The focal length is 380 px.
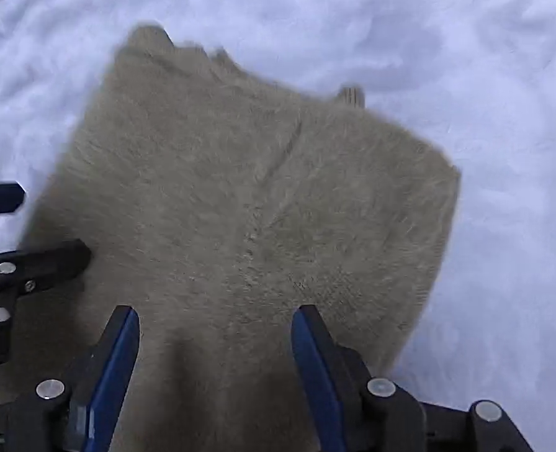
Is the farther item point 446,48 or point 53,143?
point 53,143

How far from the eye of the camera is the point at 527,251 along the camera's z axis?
16.2cm

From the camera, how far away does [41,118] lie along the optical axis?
243mm

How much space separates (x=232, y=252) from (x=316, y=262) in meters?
0.037

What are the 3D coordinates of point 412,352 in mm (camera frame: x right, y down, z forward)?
(67, 60, 169)

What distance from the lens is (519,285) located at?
0.161 meters

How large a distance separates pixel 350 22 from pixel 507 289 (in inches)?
6.81

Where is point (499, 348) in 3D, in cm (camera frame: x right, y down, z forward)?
(11.1, 5.9, 15.9)

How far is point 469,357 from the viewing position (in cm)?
16.2

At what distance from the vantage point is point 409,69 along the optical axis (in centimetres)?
19.4

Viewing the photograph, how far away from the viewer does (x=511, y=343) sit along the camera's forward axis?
0.516 feet

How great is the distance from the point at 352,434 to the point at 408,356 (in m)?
0.108

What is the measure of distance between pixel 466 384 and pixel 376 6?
219 millimetres

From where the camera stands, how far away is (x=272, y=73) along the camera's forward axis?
21.1 centimetres

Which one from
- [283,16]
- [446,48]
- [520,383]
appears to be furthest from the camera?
[283,16]

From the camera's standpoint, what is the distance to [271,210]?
0.167 meters

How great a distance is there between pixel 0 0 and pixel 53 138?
0.260m

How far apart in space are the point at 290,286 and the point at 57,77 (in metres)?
0.244

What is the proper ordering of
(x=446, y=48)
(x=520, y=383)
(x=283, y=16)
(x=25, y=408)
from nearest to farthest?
1. (x=25, y=408)
2. (x=520, y=383)
3. (x=446, y=48)
4. (x=283, y=16)

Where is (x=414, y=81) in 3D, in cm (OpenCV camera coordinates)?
(7.9, -7.8, 19.2)

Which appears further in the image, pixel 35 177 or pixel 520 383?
pixel 35 177

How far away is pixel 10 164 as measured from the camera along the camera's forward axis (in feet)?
0.782

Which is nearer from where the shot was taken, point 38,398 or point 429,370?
point 38,398
